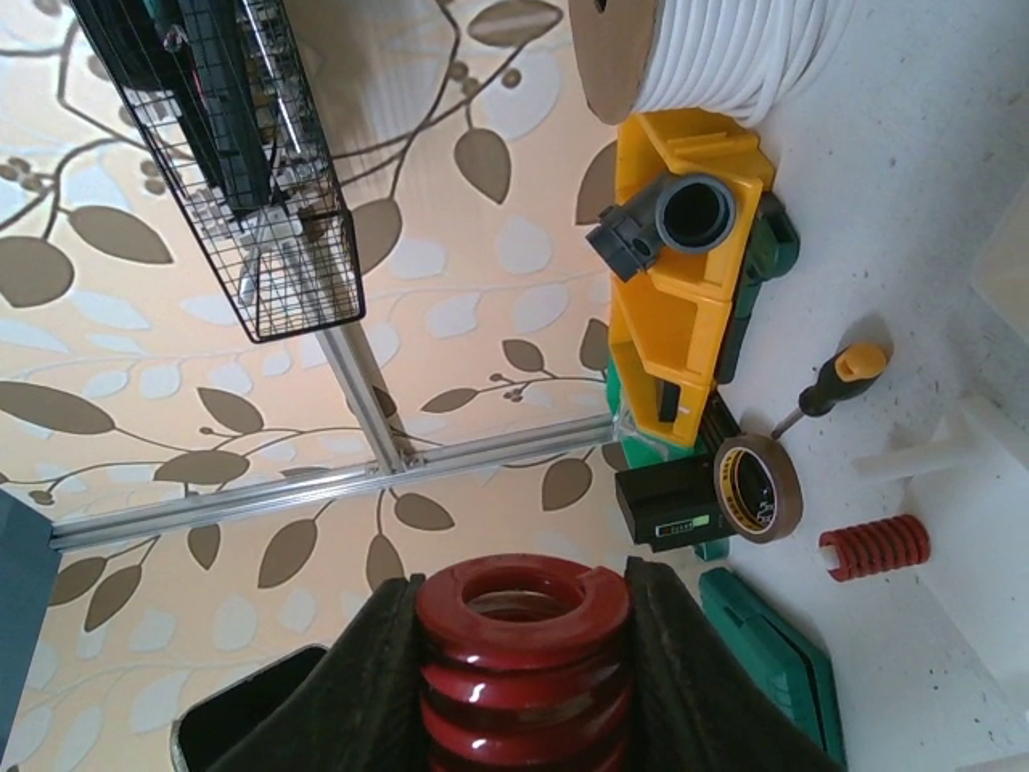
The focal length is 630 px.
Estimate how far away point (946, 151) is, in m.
0.307
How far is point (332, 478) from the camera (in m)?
0.932
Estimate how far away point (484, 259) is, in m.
0.681
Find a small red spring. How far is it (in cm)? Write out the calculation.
Pixel: (873, 547)
Edges: (835, 557), (929, 535)
Size in the image = √((929 − 835)² + (557 − 535)²) = 97 px
True size ≈ 5.5 cm
Depth = focal length × true size / size in the image = 630 × 5.5 / 97 = 35.7 cm
